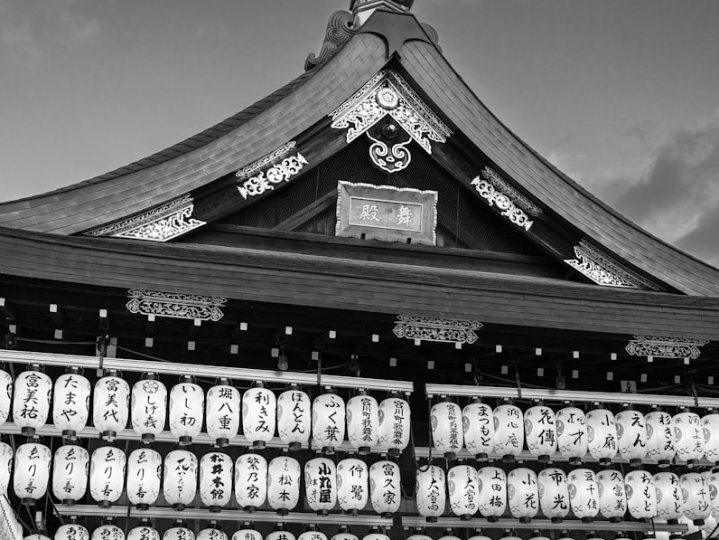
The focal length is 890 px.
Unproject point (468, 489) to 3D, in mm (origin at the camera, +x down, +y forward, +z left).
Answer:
(2303, 9356, -1142)

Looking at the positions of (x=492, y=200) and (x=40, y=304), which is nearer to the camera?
(x=40, y=304)

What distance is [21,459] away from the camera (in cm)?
816

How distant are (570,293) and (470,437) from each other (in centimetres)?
185

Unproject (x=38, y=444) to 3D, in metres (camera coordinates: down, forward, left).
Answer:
(1.61, 8.27, 2.96)

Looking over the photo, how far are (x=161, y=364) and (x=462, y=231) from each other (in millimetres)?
4276

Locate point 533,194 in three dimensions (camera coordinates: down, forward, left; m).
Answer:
(-0.91, 10.74, -2.09)

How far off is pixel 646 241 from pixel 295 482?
5.32 meters

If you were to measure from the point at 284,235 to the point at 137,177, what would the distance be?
5.94 ft

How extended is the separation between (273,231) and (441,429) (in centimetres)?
303

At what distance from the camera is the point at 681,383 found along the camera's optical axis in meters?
10.8

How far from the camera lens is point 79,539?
856cm

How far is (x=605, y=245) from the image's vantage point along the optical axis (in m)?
10.8

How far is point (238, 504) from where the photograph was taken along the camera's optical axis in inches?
349

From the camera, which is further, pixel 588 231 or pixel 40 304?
pixel 588 231

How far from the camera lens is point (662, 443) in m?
9.82

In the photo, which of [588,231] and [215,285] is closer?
[215,285]

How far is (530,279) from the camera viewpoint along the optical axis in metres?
11.0

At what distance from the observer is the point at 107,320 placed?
8.61m

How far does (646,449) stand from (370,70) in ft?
17.6

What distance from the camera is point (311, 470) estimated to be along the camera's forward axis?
29.7 feet
